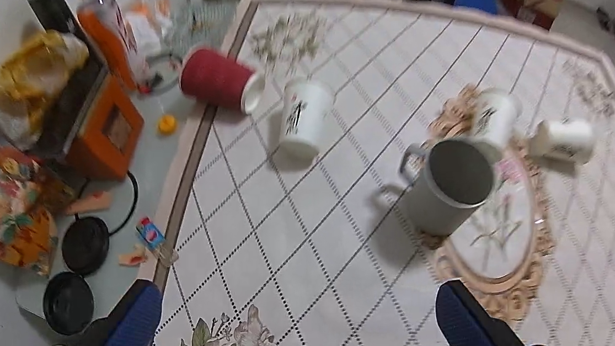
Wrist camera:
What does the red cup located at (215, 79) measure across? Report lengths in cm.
7.4

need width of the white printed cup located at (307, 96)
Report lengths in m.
0.055

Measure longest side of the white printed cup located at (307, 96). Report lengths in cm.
10.5

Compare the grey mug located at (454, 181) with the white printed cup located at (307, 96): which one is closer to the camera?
grey mug

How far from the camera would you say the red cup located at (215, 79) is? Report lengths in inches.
18.3

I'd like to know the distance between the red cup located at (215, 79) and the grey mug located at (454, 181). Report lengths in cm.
35.1

